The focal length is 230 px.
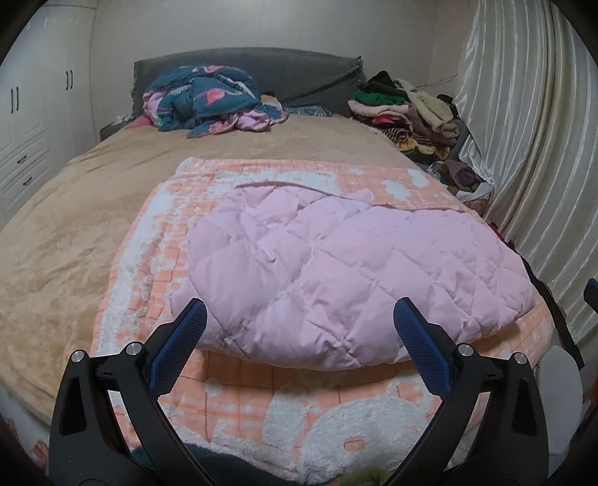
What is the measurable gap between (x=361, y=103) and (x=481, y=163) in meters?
1.185

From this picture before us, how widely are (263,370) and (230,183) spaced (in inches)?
19.04

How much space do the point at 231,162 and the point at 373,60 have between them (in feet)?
6.843

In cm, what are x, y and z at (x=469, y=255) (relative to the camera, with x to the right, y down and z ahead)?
(27.5, 2.9, 29.3)

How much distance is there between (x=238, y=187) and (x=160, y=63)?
2.114 metres

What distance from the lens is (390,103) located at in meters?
1.523

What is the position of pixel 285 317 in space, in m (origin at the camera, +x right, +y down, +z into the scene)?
(-0.011, 0.070, 0.193)

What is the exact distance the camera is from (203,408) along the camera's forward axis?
0.191 m

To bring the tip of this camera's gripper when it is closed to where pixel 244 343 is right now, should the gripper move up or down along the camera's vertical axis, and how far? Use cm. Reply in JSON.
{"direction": "down", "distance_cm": 5.5}

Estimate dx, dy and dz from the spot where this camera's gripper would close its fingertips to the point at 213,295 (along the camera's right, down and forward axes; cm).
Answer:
(-7.1, 1.4, 4.9)

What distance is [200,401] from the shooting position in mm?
196

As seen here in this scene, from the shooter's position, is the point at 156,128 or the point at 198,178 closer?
the point at 198,178

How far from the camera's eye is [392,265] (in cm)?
24.8

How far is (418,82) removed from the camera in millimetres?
1850

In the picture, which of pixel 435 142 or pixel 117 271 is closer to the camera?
pixel 117 271

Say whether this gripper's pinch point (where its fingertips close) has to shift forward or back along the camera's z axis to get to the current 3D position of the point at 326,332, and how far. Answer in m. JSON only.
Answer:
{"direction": "forward", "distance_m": 0.066}

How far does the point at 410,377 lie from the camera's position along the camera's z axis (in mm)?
241

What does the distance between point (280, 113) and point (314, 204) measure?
1.286m

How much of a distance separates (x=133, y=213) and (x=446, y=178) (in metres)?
1.834

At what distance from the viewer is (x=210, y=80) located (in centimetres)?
103.8

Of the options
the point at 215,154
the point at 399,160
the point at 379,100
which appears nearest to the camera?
the point at 215,154

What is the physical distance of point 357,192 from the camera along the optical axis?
2.098ft

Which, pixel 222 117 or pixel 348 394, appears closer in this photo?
pixel 348 394

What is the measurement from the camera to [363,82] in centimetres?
169.0

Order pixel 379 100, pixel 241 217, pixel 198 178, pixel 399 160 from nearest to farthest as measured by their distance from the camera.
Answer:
pixel 241 217 → pixel 198 178 → pixel 399 160 → pixel 379 100

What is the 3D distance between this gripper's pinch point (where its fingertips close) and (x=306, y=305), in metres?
0.085

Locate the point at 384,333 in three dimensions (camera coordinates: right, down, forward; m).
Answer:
(0.084, 0.094, 0.202)
